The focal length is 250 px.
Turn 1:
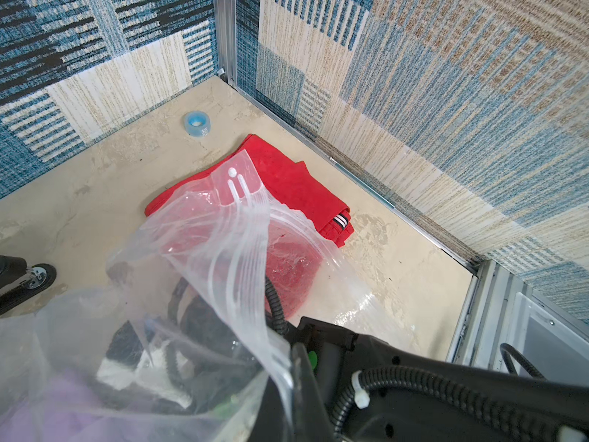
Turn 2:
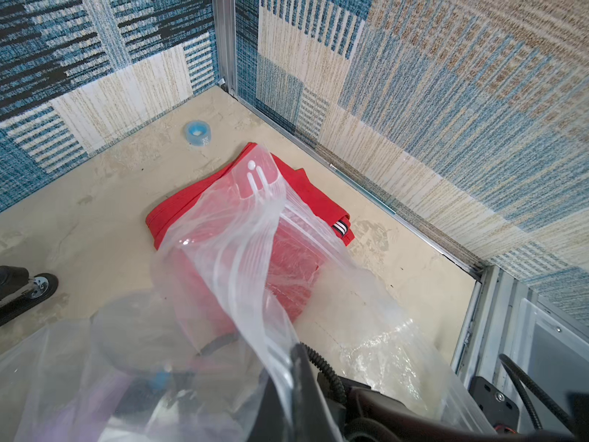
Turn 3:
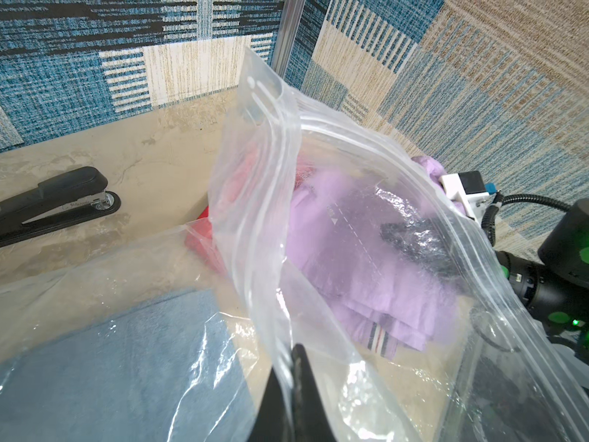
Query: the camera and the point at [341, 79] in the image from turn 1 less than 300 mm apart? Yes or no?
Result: No
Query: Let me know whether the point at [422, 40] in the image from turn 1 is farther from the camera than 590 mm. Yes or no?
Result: No
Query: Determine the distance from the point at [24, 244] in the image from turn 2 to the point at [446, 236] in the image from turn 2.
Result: Approximately 761 mm
